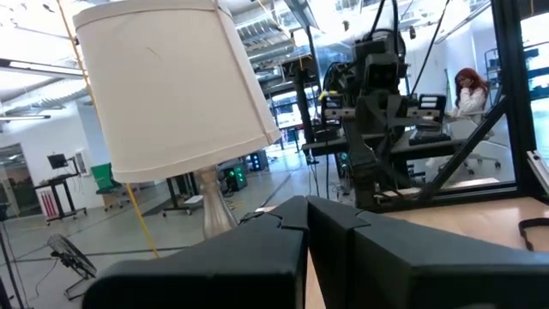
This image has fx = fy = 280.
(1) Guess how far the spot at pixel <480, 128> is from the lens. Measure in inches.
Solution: Looks like 25.1 inches.
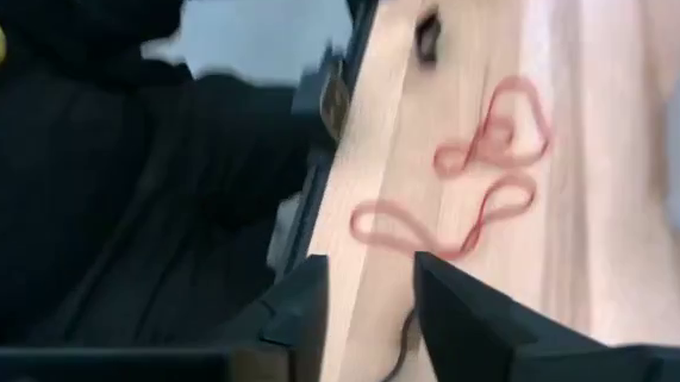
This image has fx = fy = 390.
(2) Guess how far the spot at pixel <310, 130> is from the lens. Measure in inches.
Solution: Looks like 12.0 inches.
